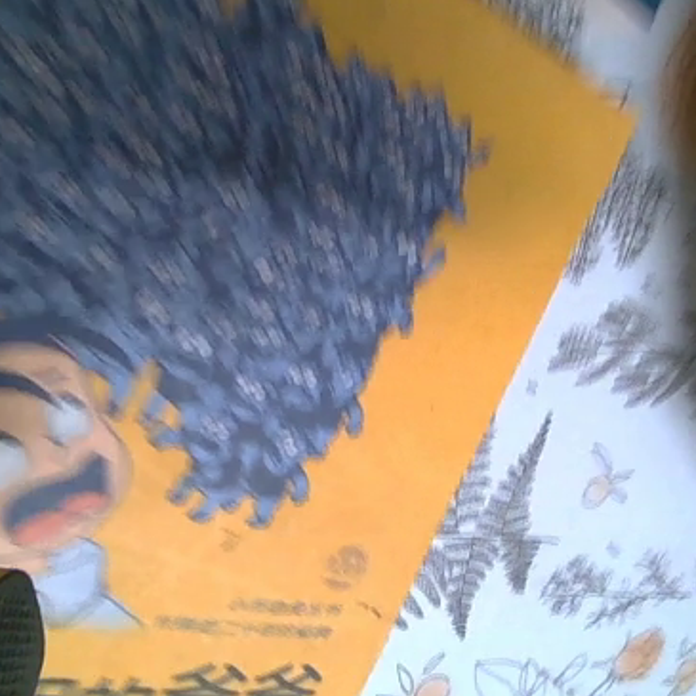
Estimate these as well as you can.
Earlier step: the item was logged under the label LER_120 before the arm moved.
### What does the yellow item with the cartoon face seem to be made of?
Paper or card

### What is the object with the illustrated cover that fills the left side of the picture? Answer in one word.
Book

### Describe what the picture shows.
A yellow book with a cartoon face and a big mass of dark blue curly shapes on its cover lies on a white surface patterned with leaves and plants.

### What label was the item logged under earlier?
LER_120

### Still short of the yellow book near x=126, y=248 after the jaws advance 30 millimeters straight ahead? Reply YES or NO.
YES.

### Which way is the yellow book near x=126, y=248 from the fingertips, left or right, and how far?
38 millimeters left.

